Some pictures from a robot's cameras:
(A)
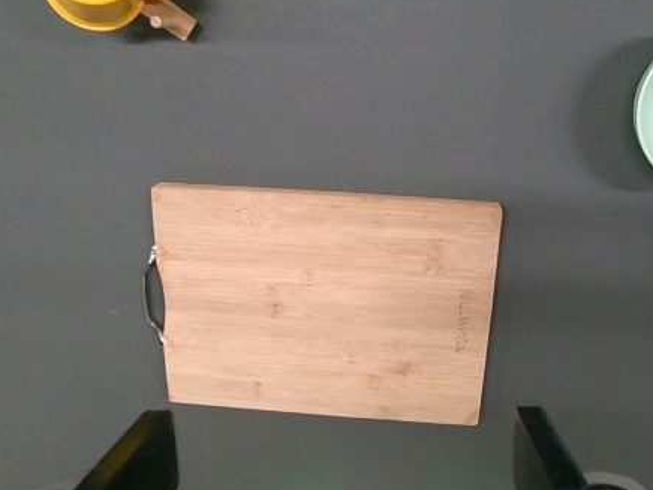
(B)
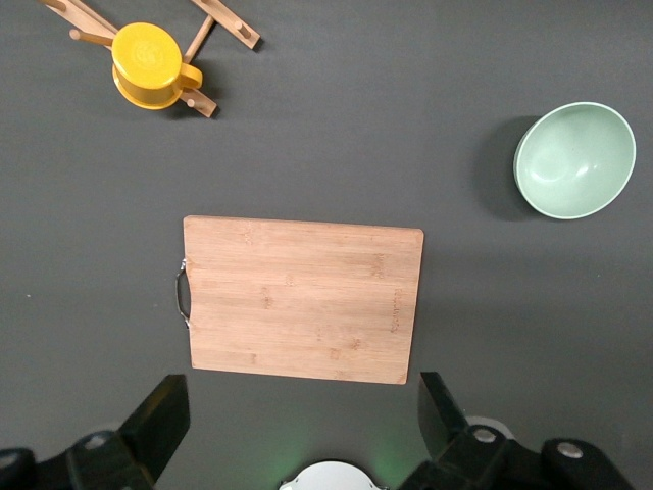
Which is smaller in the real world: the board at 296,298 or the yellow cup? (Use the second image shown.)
yellow cup
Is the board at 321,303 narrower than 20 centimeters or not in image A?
no
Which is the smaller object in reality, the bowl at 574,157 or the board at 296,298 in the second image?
bowl
